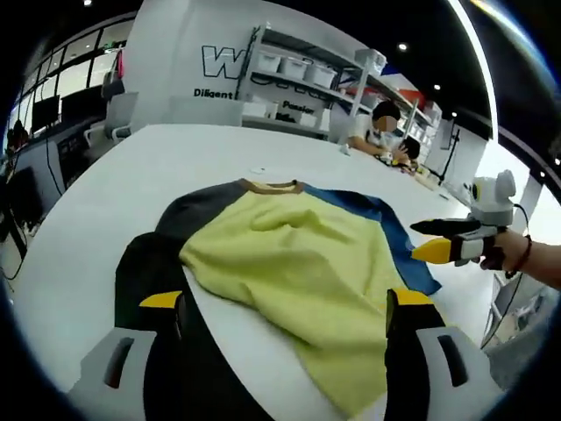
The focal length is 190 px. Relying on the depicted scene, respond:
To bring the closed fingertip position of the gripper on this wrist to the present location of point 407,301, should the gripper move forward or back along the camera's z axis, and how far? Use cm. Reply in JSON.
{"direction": "back", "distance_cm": 5.0}

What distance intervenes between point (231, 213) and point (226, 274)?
0.109 metres

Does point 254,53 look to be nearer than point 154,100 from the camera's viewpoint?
Yes

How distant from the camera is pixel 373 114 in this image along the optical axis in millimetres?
1297

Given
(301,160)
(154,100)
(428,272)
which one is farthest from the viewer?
(154,100)

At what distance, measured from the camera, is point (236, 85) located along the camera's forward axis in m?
2.024

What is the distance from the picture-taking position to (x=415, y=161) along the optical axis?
5.247 feet

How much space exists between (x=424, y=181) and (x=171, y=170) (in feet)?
4.465

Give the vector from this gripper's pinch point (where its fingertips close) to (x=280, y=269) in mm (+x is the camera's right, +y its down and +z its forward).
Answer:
(-2, 11, 62)

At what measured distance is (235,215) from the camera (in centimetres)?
25.9

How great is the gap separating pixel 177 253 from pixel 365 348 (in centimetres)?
20.6

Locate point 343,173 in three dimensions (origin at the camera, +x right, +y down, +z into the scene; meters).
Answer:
(0.197, -0.124, 0.597)

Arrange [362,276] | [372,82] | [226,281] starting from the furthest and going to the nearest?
[372,82]
[362,276]
[226,281]

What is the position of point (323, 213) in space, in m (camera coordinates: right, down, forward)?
(0.067, 0.006, 0.316)

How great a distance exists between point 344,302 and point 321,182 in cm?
34.1

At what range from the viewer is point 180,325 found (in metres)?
0.067

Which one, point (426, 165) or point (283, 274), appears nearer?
point (283, 274)

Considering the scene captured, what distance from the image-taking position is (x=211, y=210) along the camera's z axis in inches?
9.81

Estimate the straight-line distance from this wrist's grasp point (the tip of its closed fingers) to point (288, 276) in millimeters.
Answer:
63

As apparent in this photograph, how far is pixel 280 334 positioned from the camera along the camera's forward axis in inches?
5.51

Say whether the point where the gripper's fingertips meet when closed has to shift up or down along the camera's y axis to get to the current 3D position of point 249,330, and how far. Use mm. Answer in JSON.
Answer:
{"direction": "down", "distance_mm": 55}

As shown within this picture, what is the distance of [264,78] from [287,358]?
8.939 ft

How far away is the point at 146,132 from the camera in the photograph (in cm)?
55.8

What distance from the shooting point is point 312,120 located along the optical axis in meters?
2.230

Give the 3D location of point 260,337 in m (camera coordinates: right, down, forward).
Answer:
(-0.021, 0.111, 0.134)

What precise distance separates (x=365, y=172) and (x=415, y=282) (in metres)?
0.572
